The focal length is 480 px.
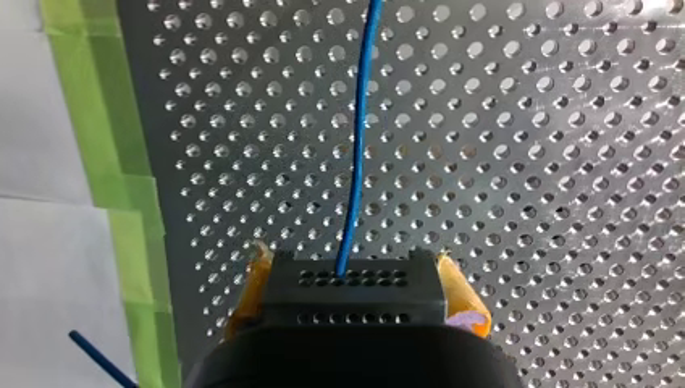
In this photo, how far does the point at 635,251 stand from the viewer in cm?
31.5

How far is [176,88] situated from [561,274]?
0.921ft

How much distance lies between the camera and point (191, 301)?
381 millimetres

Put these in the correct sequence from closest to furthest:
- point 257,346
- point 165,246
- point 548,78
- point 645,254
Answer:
1. point 257,346
2. point 548,78
3. point 645,254
4. point 165,246

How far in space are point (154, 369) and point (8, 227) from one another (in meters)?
0.16

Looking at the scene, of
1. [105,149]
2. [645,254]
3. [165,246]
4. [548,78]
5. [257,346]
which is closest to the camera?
[257,346]

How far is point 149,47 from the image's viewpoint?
304 mm

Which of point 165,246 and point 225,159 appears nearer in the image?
point 225,159

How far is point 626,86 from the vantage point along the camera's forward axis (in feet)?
0.91

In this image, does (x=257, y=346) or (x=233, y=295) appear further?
(x=233, y=295)

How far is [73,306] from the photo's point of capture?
1.334 feet

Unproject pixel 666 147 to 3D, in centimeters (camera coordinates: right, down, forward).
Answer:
(18.8, -3.5, 28.6)

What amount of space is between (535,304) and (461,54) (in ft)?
0.60

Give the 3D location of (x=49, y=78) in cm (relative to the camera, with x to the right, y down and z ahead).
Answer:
(-19.5, -8.5, 32.2)

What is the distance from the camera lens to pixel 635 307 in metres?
0.33

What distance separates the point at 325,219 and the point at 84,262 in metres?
0.20

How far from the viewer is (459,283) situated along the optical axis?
0.403ft

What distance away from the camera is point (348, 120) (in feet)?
1.00

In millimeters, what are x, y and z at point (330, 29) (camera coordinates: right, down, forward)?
(-8, -104, 285)

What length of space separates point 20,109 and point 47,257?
0.12 metres

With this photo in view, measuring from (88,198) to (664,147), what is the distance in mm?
382

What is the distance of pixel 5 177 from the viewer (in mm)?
360
